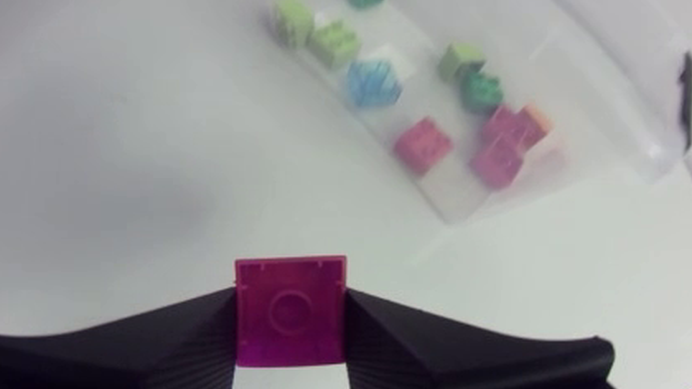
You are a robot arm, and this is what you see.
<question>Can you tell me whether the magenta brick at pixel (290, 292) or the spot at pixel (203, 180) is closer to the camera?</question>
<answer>the magenta brick at pixel (290, 292)</answer>
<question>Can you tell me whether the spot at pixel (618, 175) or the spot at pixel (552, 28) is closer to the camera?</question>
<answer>the spot at pixel (618, 175)</answer>
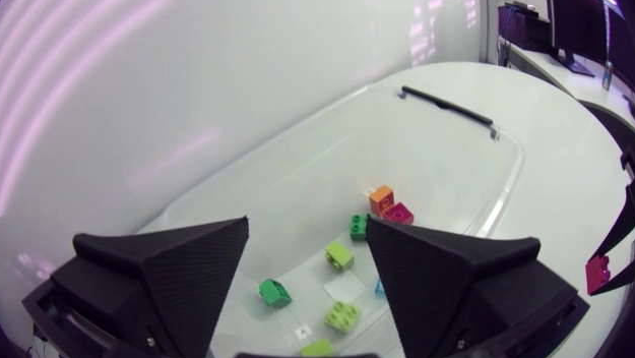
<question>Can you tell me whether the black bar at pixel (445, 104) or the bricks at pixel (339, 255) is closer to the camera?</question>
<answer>the black bar</answer>
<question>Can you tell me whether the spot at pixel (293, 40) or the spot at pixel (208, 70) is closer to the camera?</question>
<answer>the spot at pixel (208, 70)</answer>
